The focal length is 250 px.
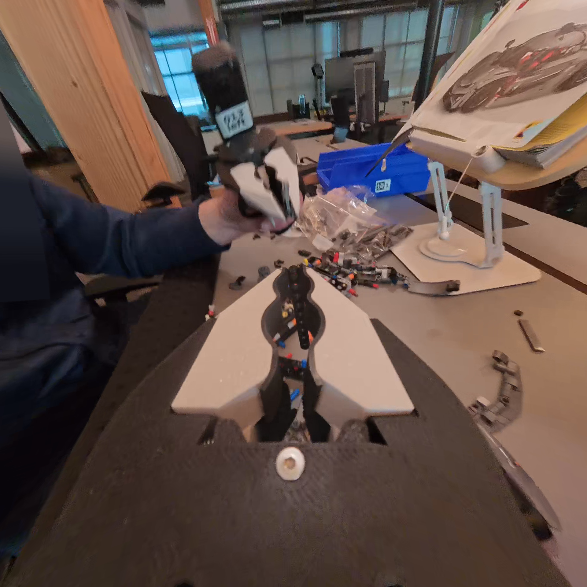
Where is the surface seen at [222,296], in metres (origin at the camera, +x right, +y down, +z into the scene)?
(-0.115, 0.005, 0.401)

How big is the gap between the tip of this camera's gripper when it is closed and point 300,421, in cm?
15.7

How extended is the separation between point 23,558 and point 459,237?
636 millimetres

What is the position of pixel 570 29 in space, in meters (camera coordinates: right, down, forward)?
(0.272, -0.260, 0.243)

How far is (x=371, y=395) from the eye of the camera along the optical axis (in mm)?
67

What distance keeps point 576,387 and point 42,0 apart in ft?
3.535

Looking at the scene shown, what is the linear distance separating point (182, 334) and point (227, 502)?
29.8cm

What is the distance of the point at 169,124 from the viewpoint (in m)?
1.322

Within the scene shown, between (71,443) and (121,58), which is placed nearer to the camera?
(71,443)

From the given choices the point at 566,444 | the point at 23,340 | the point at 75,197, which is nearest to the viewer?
the point at 566,444

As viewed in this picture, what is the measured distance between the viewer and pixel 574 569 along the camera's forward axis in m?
0.148

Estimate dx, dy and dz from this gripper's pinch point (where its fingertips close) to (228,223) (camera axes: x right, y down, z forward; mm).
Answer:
(-100, -94, 228)

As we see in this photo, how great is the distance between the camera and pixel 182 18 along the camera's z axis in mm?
4405

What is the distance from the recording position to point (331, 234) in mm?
506

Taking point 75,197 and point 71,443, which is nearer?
point 71,443

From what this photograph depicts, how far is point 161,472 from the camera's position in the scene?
0.048 m

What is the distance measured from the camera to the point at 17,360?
267mm

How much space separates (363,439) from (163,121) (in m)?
1.663

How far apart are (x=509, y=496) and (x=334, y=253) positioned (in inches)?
15.18

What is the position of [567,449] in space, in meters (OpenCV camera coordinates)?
(0.216, 0.123, 0.194)

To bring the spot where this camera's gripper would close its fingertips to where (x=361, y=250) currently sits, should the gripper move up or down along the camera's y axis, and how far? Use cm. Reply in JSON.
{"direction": "up", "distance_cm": 6.0}

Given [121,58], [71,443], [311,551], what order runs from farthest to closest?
[121,58]
[71,443]
[311,551]

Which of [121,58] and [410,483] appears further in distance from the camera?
[121,58]

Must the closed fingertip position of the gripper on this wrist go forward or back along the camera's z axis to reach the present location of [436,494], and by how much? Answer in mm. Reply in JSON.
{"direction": "back", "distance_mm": 107}

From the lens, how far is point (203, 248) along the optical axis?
42.8cm

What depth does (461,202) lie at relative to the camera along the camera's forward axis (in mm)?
602

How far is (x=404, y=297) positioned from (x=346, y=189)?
0.309 metres
